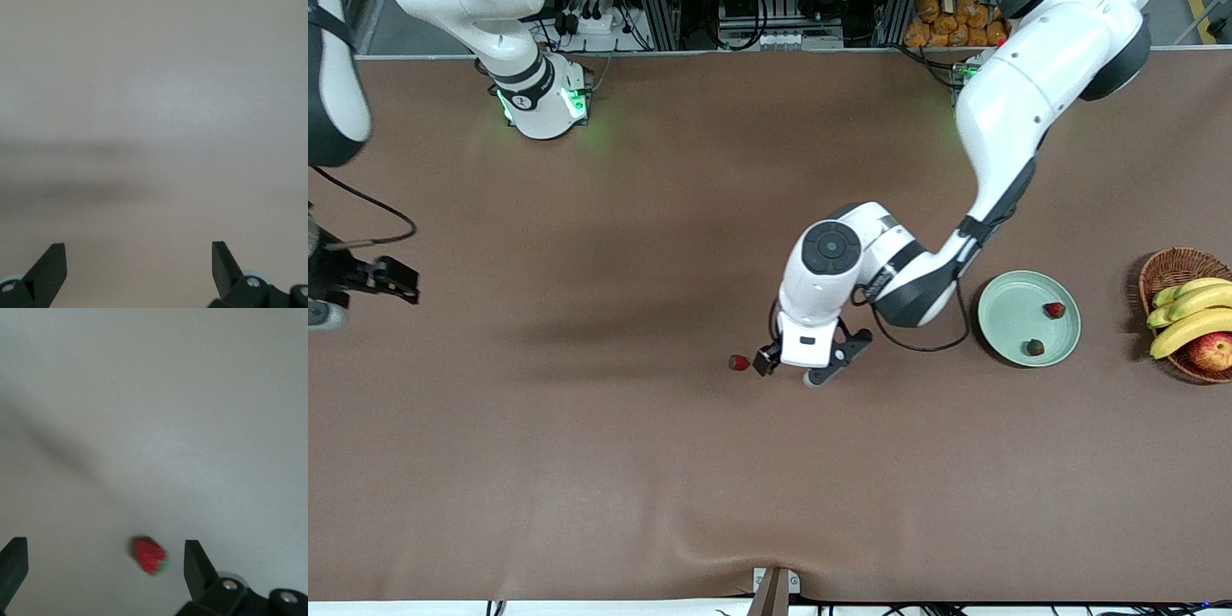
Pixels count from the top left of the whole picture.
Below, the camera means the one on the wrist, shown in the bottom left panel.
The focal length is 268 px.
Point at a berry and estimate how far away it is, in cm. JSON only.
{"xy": [149, 556], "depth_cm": 25.8}
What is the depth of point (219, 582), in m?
0.108
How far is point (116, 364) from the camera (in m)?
0.241
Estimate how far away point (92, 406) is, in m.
0.243
